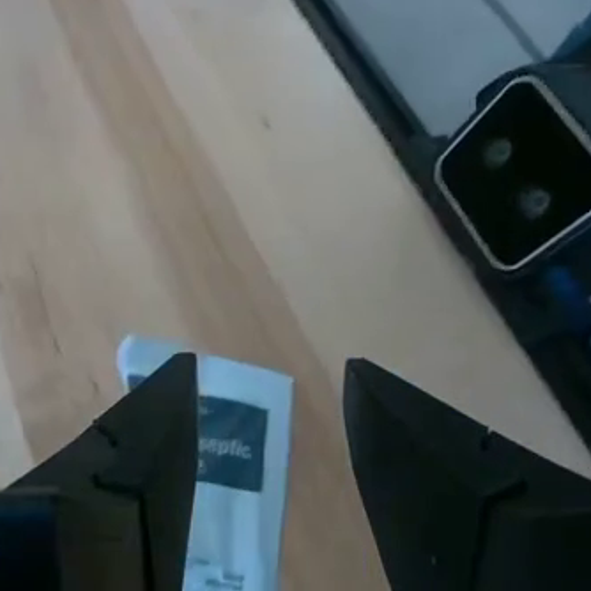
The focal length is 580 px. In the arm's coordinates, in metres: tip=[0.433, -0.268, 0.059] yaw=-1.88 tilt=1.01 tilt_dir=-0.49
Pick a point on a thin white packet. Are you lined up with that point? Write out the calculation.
Thin white packet: at (243, 390)
Spot straight below the gripper: (234, 439)
Offset right in the picture ≈ 0.002 m
Offset up in the picture ≈ 0.013 m
Picture right, in the arm's axes = (cos(yaw), sin(yaw)) = (cos(-1.88), sin(-1.88)) = (-0.304, -0.953)
Picture up, in the arm's axes = (-sin(yaw), cos(yaw)) = (0.953, -0.304)
Move = offset right * picture right + offset up * picture up = 0.002 * (-0.304, -0.953) + 0.013 * (0.953, -0.304) = (0.012, -0.006) m
Goal = tip + move = (0.433, -0.268) + (0.012, -0.006) = (0.445, -0.274) m
Length of the move = sqrt(0.012^2 + (-0.006)^2) = 0.013 m
Lined up (within 0.02 m)? 0.013 < 0.02, so yes
